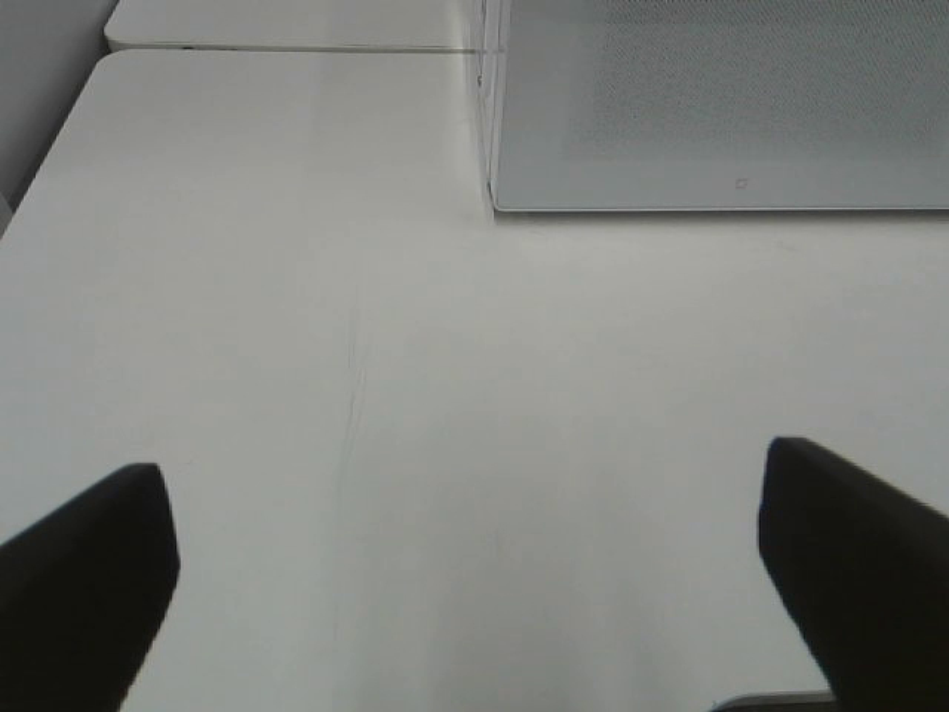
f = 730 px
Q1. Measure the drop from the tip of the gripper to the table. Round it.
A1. 24 cm

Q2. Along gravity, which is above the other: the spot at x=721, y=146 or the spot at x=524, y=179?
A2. The spot at x=721, y=146

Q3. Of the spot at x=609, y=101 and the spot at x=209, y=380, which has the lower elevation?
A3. The spot at x=209, y=380

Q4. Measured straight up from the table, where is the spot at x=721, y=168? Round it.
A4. 5 cm

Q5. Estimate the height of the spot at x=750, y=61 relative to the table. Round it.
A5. 13 cm

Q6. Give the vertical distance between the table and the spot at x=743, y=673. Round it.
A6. 0 cm

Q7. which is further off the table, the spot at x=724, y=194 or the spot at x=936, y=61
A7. The spot at x=936, y=61

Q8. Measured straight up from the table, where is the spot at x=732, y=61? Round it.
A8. 13 cm

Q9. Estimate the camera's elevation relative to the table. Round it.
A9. 35 cm

